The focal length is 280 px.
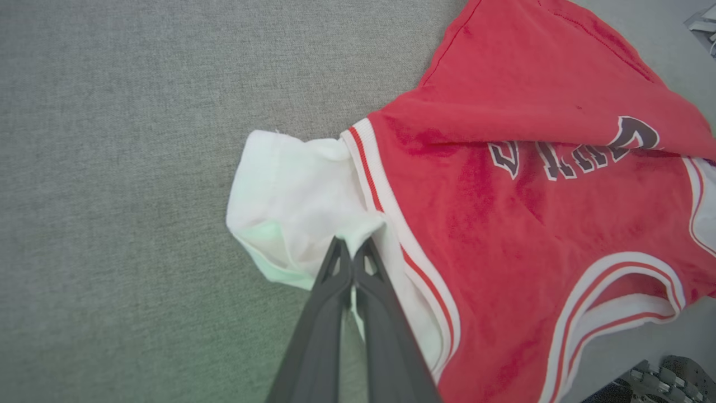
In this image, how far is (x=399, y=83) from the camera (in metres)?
0.174

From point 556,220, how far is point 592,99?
11.3 centimetres

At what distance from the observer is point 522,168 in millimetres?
170

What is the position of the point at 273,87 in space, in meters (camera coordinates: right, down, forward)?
(-0.048, -0.060, 0.157)

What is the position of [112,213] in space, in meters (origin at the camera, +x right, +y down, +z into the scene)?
(-0.113, 0.010, 0.123)

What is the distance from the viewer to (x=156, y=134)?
0.137m

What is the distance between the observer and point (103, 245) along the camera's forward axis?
0.119 meters

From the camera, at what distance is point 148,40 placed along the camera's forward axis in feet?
0.510

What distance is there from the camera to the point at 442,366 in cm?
12.6

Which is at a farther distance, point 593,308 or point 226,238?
point 593,308

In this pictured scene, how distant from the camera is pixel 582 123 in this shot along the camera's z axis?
17.5 cm

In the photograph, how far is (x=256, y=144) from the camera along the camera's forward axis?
5.20 inches

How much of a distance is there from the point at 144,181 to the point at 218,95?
59mm

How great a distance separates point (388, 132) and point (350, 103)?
3.2 cm

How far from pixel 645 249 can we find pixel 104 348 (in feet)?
1.032

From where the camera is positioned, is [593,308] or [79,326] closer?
[79,326]

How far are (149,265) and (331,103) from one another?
12.2 cm

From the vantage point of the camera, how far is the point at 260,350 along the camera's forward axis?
0.397 ft

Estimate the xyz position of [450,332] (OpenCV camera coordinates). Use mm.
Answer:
(44, 66, 128)

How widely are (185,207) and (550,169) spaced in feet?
0.705

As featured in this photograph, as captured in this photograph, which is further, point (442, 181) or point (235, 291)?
point (442, 181)
